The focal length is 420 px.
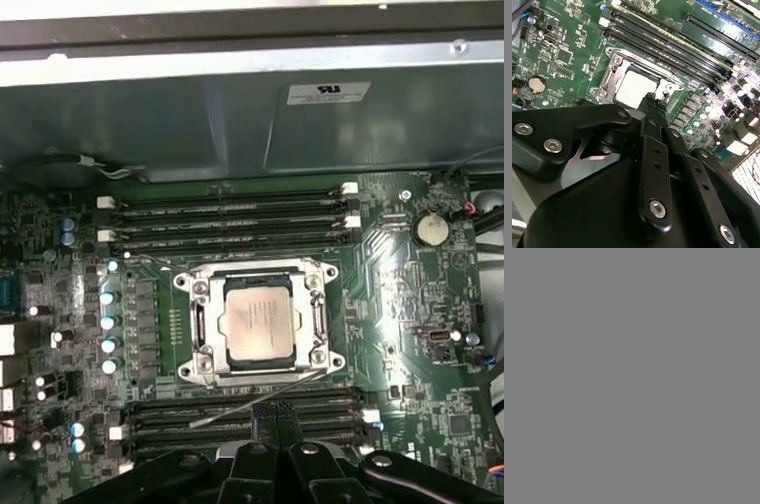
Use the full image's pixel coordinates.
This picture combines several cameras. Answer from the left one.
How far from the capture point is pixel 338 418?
0.252m

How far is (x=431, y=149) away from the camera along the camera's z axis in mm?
237

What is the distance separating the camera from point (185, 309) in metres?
0.258

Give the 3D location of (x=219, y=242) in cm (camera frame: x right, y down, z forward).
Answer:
(-2.0, -0.6, 26.2)

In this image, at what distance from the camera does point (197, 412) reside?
252mm

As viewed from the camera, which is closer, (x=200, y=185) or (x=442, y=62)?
(x=442, y=62)

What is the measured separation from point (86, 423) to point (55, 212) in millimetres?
132

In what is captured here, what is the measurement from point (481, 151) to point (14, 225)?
0.286 m

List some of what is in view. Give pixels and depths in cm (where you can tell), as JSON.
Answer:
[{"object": "chip", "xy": [261, 325], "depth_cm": 25.1}, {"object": "socket", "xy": [202, 329], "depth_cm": 25.4}, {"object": "loose lever", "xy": [262, 397]}, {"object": "board", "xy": [399, 316], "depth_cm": 26.2}]

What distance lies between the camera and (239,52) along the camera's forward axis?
0.119 metres

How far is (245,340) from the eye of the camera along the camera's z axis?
250 mm

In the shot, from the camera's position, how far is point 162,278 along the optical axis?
0.260 metres

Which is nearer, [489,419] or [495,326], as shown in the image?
[489,419]

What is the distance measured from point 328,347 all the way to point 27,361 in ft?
0.603

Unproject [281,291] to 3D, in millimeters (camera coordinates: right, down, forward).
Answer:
(18, 24, 253)

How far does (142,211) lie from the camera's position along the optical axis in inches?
10.29
